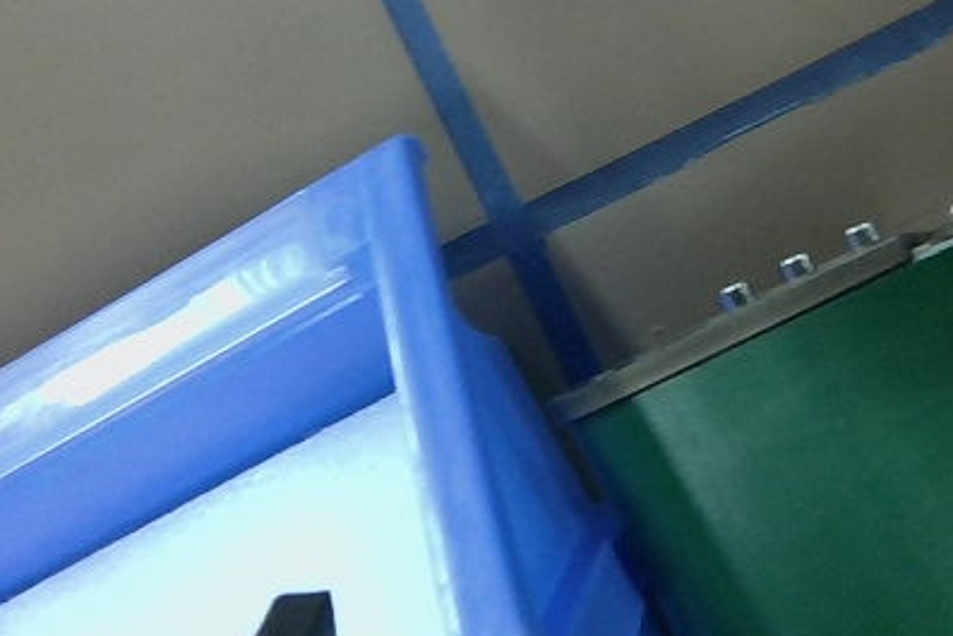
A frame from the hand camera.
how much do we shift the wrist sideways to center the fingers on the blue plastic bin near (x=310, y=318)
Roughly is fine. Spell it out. seventy-two millimetres to the left
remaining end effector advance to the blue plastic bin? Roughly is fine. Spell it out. eighty-six millimetres
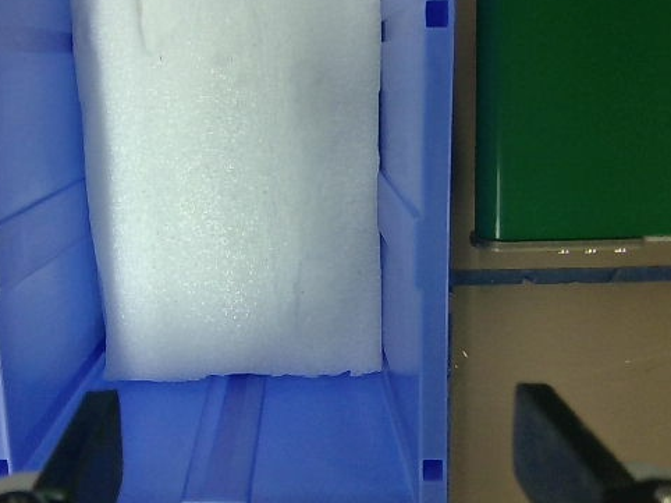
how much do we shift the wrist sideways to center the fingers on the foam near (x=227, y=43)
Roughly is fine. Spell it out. thirty-three millimetres to the left
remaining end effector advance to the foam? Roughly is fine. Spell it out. two hundred twelve millimetres
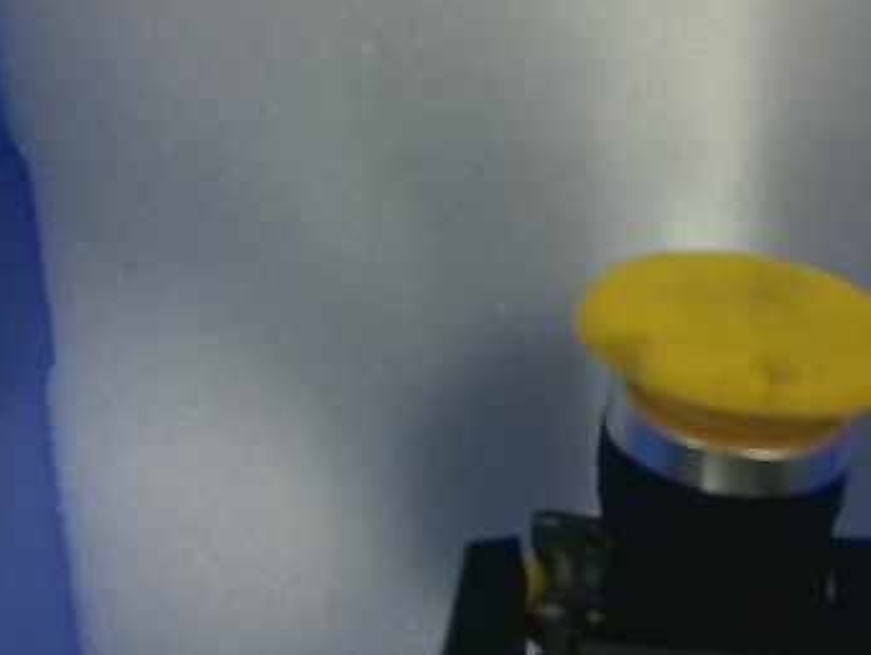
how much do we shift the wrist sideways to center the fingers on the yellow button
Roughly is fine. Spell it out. six millimetres to the right
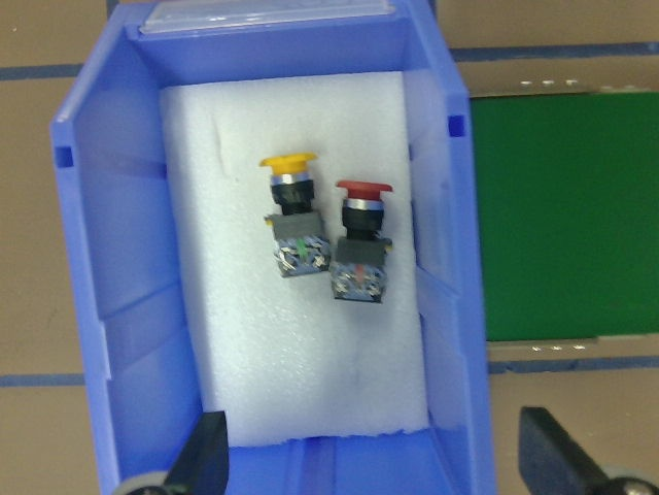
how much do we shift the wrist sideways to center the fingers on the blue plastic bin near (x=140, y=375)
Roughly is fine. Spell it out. one hundred thirty millimetres to the left
